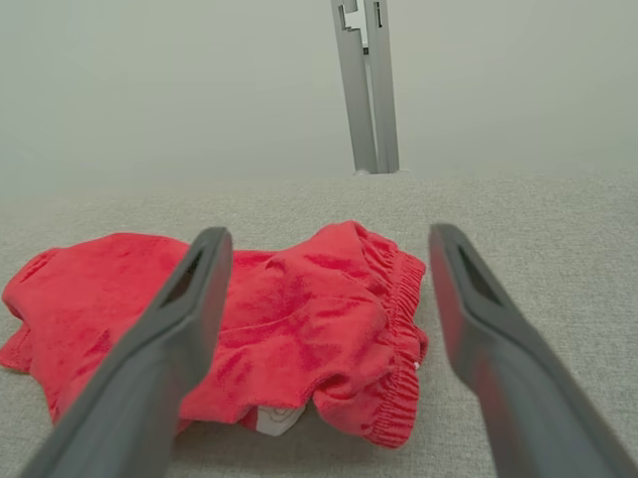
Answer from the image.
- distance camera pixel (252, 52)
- Pixel (252, 52) sits about 777 millimetres away.
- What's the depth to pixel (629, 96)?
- 672 millimetres, roughly.
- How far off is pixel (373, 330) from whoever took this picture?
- Its depth is about 211 millimetres.
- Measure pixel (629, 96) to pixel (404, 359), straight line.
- About 638 millimetres.
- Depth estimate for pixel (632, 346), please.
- About 260 millimetres from the camera.
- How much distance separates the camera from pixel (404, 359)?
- The camera is 231 millimetres from pixel (404, 359).
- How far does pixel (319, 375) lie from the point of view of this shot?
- Estimated at 197 millimetres.
